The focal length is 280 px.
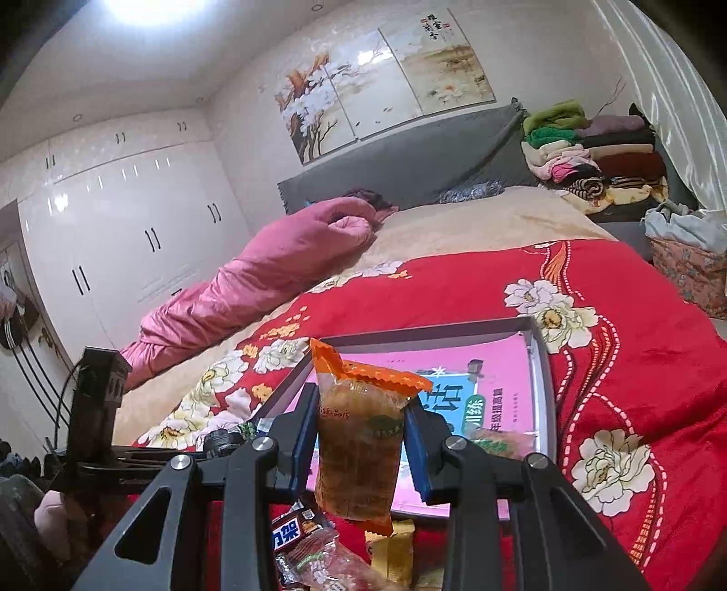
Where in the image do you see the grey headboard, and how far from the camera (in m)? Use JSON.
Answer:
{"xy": [409, 164], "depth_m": 1.813}

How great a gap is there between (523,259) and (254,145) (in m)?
2.886

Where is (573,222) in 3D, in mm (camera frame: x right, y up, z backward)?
(594, 265, -576)

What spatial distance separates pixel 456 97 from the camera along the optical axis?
153.7 centimetres

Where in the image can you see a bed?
(636, 328)

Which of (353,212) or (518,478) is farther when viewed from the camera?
(353,212)

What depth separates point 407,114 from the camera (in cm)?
176.1

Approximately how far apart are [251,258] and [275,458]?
2.706 ft

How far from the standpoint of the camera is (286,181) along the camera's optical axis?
2.334m

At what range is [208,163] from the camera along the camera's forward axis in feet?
7.859

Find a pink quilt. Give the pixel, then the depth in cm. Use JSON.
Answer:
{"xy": [255, 282], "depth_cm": 80.3}

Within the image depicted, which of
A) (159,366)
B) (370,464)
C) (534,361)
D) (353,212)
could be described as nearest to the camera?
(370,464)

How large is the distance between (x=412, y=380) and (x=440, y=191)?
6.530 ft

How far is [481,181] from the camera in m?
1.619

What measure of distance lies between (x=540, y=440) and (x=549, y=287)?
11.68 inches

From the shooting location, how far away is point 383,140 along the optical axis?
184.3cm

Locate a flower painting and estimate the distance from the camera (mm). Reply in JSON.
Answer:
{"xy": [382, 87], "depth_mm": 1691}

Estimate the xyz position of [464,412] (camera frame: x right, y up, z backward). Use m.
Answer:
(0.096, -0.088, -0.237)

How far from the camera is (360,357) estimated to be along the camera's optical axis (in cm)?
38.4

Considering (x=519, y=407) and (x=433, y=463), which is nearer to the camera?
(x=433, y=463)

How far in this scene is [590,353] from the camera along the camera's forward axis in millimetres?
208

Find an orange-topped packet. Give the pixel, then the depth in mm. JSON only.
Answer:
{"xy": [359, 437], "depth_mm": 101}
